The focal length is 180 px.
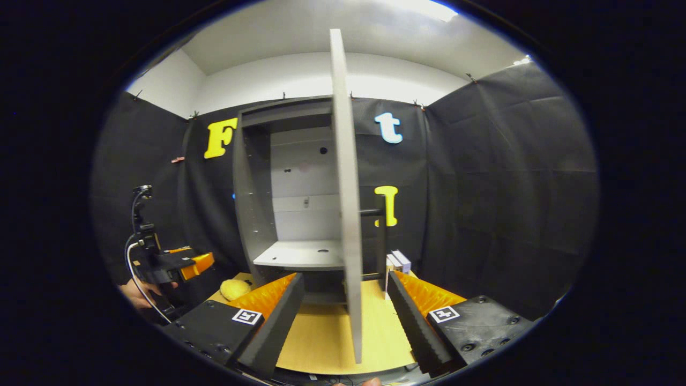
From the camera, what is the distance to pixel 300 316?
598mm

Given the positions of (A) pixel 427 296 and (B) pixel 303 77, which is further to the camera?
(B) pixel 303 77

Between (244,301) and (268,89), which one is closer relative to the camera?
(244,301)

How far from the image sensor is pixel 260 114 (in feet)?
1.601

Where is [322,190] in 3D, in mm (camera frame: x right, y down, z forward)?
(-105, -39, 821)

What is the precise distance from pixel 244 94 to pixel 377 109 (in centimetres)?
100.0

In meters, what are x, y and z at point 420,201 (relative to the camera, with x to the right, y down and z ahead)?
(0.566, 0.034, 1.180)

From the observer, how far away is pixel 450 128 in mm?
895

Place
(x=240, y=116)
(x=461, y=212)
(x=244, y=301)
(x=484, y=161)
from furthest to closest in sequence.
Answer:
(x=461, y=212), (x=484, y=161), (x=240, y=116), (x=244, y=301)

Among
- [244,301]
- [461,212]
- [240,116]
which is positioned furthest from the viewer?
[461,212]

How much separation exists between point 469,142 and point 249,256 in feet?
4.110

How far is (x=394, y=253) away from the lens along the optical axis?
766 mm

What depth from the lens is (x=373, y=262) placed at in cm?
118.2

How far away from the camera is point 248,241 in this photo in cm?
52.2

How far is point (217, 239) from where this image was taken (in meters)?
0.827

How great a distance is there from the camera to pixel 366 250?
1.176 meters

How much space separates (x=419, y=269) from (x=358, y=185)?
0.929 metres

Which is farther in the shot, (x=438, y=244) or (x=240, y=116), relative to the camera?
(x=438, y=244)

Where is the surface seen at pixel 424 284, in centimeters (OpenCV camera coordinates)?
(6.0, 7.4, 10.3)

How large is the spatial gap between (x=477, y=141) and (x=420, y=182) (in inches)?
21.96

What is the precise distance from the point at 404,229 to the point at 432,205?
0.943ft

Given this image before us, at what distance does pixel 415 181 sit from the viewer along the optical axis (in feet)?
3.838

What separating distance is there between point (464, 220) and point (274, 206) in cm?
107.7
